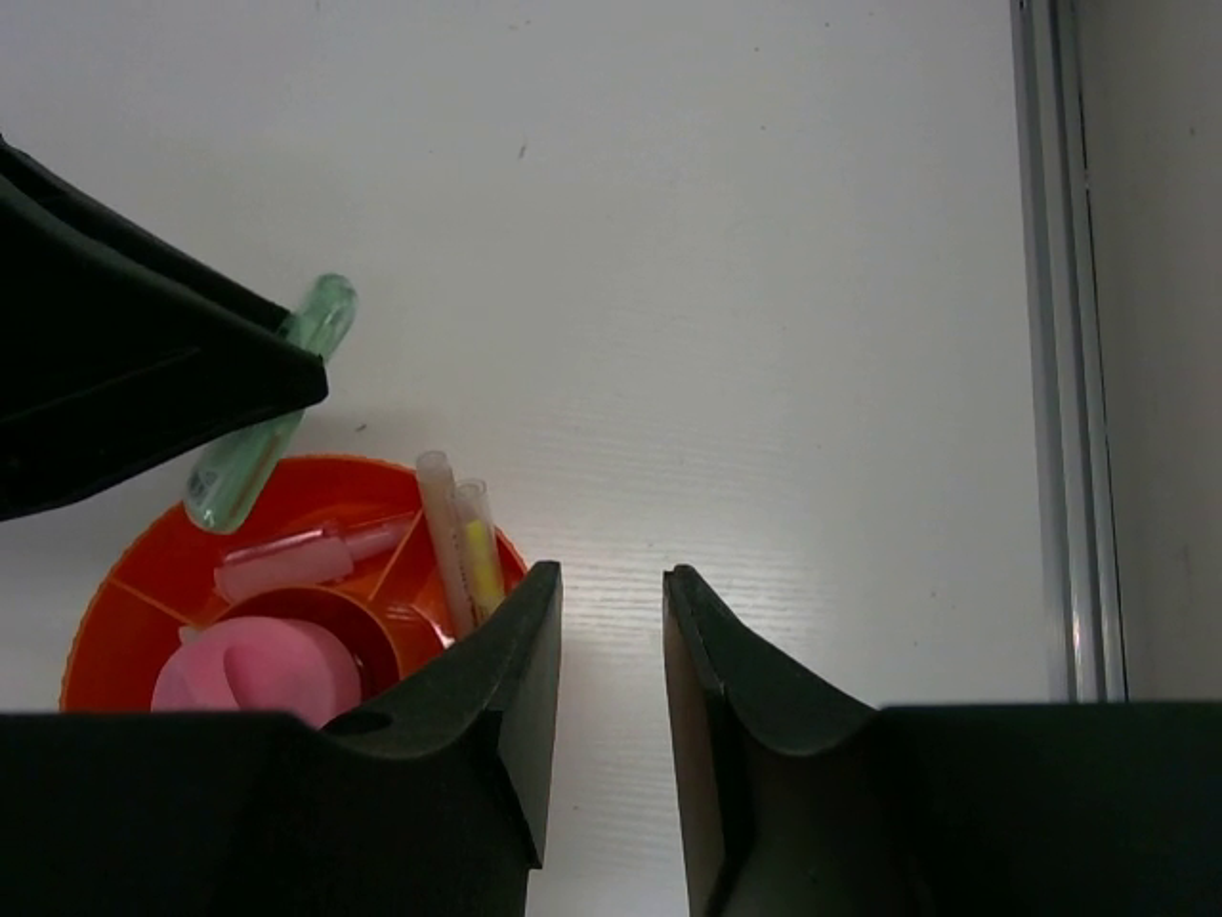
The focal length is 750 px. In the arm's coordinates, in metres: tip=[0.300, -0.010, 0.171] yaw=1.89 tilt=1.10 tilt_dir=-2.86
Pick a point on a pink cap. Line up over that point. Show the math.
Pink cap: at (249, 663)
Spot straight below the gripper: (581, 621)
Offset right in the image ≈ -0.080 m
Offset up in the image ≈ -0.017 m
Image right, in the arm's axes = (cos(yaw), sin(yaw)) = (cos(1.89), sin(1.89)) = (-0.314, 0.949)
Image up, in the arm's axes = (-sin(yaw), cos(yaw)) = (-0.949, -0.314)
Move = offset right × image right + offset up × image up = -0.080 × (-0.314, 0.949) + (-0.017) × (-0.949, -0.314) = (0.041, -0.071) m
New position = tip + move = (0.300, -0.010) + (0.041, -0.071) = (0.341, -0.081) m
Length of the move = √(0.041² + (-0.071)²) = 0.082 m
Lined up to begin with (within 0.02 m)? 0.082 ≥ 0.02, so no
